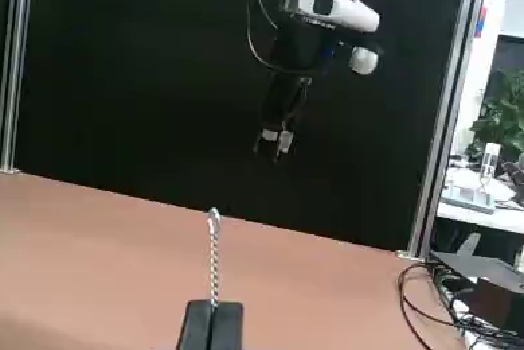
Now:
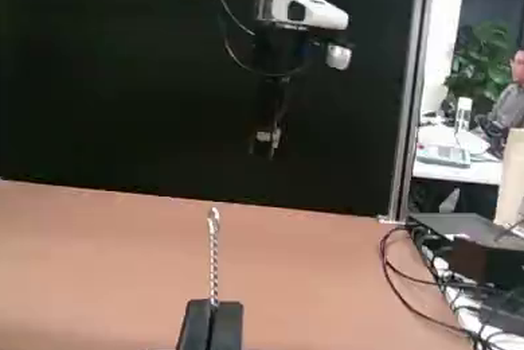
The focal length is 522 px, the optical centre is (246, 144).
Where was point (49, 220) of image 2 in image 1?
[64, 216]
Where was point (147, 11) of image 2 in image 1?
[185, 20]
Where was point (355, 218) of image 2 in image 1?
[373, 250]
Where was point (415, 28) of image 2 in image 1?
[454, 63]
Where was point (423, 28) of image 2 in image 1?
[462, 63]
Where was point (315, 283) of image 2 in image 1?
[328, 310]
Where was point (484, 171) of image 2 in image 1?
[508, 219]
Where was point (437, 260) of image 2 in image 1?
[456, 302]
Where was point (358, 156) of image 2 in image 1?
[382, 187]
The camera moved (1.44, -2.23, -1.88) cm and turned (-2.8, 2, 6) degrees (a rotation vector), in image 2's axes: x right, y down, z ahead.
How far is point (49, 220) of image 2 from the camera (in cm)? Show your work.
In image 1: (64, 216)
Lens distortion: small
Without the rotation = (64, 216) rotated by (2.8, -2, -6) degrees = (52, 211)
Parallax in y = 211 − 220 = -9 px, too small to triangulate
Depth ≈ 122.7 cm
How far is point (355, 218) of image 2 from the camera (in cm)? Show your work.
In image 1: (373, 250)
Lens distortion: small
Without the rotation = (373, 250) rotated by (2.8, -2, -6) degrees = (362, 210)
Parallax in y = 210 − 218 = -8 px, too small to triangulate
Depth ≈ 141.0 cm
